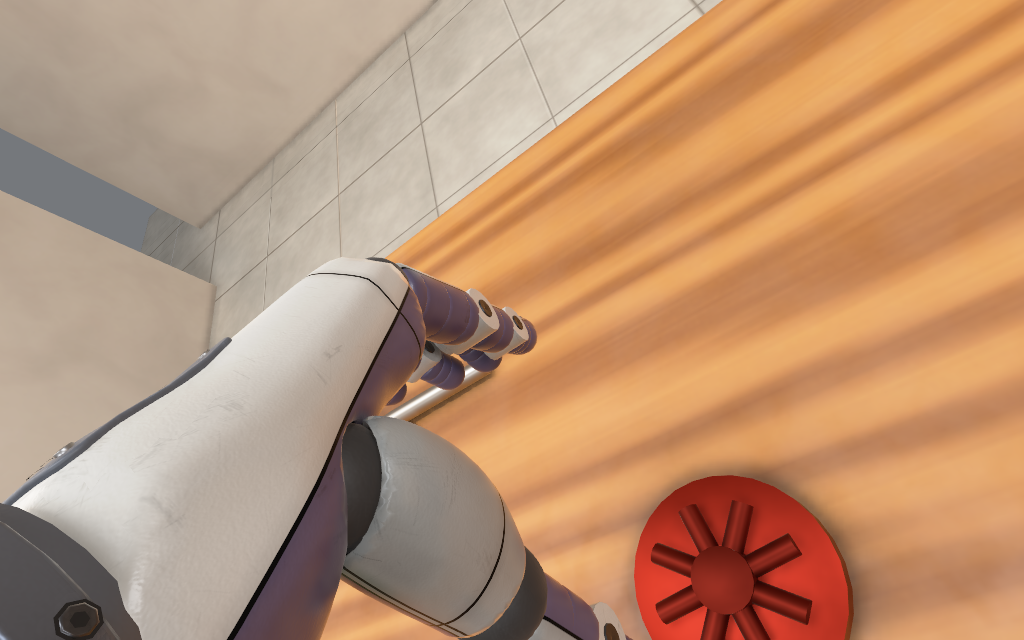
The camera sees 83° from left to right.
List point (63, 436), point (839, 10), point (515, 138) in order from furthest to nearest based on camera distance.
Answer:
point (63, 436) > point (515, 138) > point (839, 10)

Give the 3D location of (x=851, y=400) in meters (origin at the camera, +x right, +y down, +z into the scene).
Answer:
(0.162, 0.038, 0.276)

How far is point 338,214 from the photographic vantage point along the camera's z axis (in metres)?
2.434

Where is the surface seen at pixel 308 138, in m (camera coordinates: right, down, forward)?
(-1.039, -0.927, 2.949)

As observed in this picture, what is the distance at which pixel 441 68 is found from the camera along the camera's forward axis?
93.96 inches

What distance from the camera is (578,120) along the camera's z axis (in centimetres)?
47.4

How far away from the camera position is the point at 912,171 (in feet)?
0.984

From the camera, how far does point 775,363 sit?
11.96 inches

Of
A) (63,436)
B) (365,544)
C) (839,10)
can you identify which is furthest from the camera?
(63,436)

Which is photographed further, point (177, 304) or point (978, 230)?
point (177, 304)

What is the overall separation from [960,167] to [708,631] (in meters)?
0.255

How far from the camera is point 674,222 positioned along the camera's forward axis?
0.377m

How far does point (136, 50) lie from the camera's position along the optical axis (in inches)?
101.25

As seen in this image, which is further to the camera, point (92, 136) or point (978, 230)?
point (92, 136)

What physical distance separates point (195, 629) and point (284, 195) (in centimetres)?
306.3

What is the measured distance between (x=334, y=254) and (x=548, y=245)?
2.034 metres

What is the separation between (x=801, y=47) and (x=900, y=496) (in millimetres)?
279

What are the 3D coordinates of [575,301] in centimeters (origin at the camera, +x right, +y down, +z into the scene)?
(4.4, -1.3, 40.2)

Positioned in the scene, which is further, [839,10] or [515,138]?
[515,138]

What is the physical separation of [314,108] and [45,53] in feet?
3.647

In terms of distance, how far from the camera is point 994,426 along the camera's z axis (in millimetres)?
240

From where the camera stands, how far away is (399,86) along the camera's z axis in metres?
2.555

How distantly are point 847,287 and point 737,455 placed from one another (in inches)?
4.06
